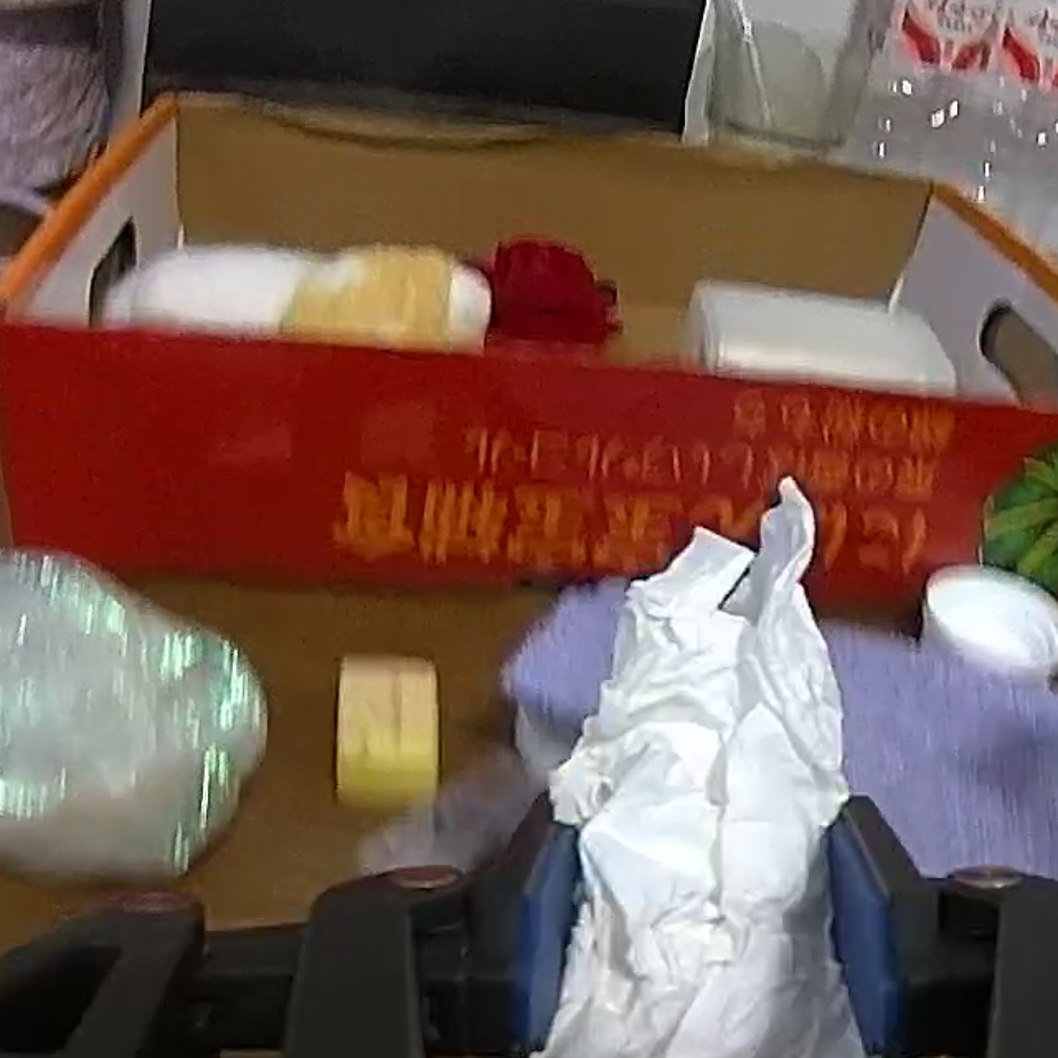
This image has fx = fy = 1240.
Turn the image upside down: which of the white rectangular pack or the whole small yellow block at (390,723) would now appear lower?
the white rectangular pack
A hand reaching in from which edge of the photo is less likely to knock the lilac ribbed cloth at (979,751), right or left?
left
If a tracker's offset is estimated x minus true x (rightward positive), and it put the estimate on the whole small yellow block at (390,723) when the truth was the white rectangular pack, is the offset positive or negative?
negative
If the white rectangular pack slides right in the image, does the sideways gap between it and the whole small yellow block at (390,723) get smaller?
no
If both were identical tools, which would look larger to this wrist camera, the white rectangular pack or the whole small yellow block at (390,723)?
the whole small yellow block
